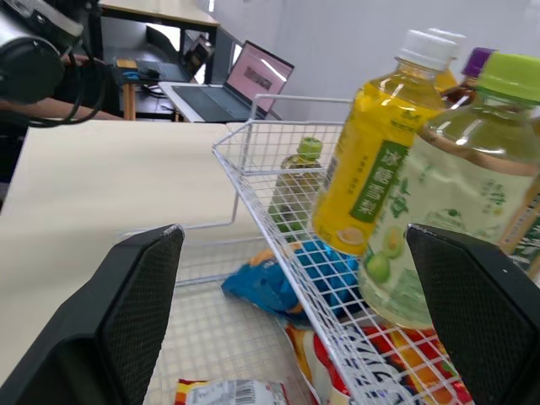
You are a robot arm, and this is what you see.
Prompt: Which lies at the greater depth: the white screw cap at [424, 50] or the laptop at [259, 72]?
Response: the laptop

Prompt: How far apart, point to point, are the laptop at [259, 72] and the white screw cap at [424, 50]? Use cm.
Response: 111.2 centimetres

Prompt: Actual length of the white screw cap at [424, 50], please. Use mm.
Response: 28 millimetres

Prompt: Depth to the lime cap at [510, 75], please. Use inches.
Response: 5.5 inches

